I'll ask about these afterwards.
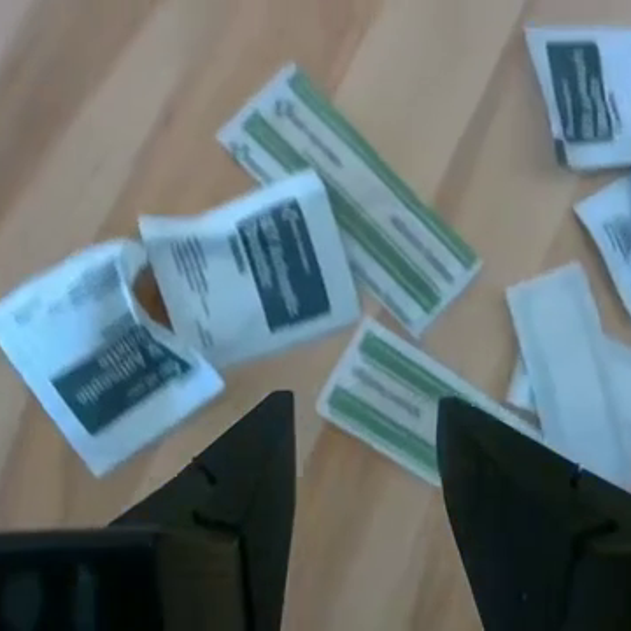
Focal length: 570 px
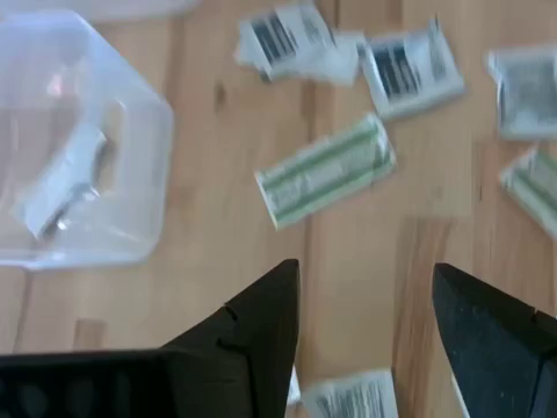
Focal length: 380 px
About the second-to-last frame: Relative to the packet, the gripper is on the right.
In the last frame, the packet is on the right.
